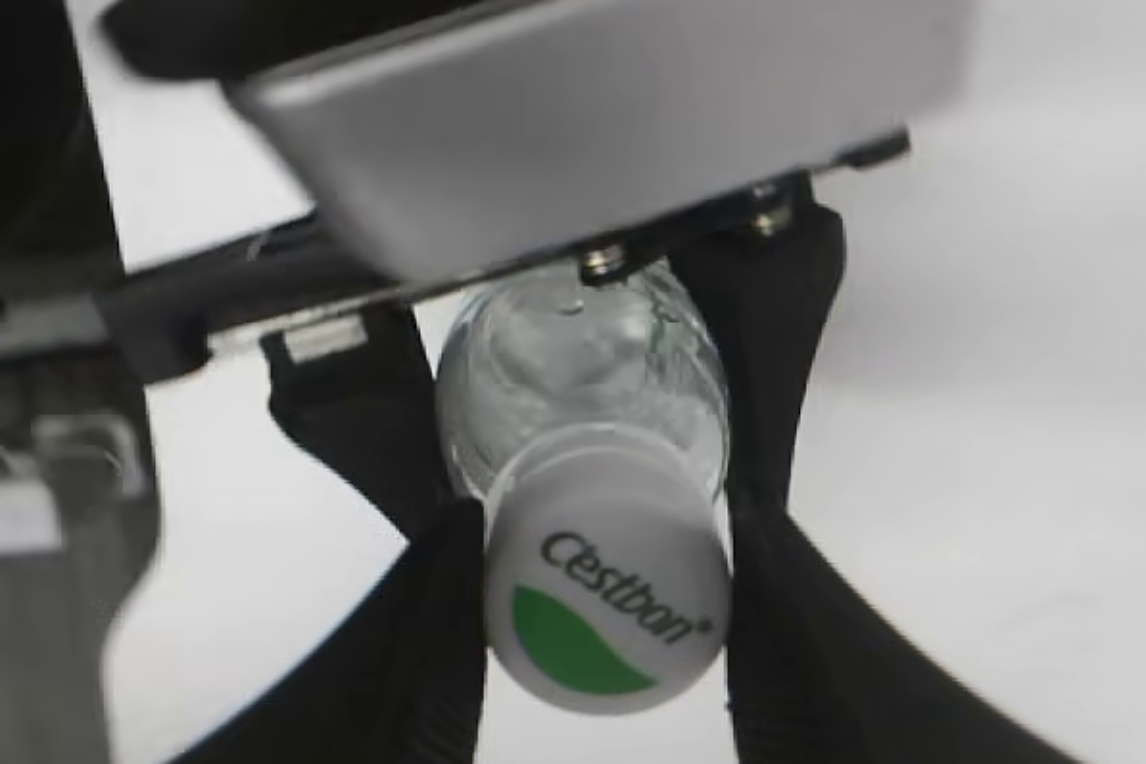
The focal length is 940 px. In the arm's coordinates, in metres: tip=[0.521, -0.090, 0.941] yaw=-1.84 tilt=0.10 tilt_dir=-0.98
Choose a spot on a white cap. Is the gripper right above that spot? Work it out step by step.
White cap: pixel (609, 597)
Where the gripper would land: (609, 577)
Gap right in the picture: about -0.001 m
Gap up in the picture: about 0.002 m
Picture right, in the arm's axes = (cos(yaw), sin(yaw)) = (cos(-1.84), sin(-1.84)) = (-0.266, -0.964)
Picture up, in the arm's axes = (-sin(yaw), cos(yaw)) = (0.964, -0.266)
Move = gap right * picture right + gap up * picture up = -0.001 * (-0.266, -0.964) + 0.002 * (0.964, -0.266) = (0.002, 0.000) m
Target = tip + move = (0.521, -0.090) + (0.002, 0.000) = (0.523, -0.090) m
Distance to move = sqrt(0.002^2 + 0.000^2) = 0.002 m
Lined up (within 0.02 m)? 0.002 < 0.02, so yes
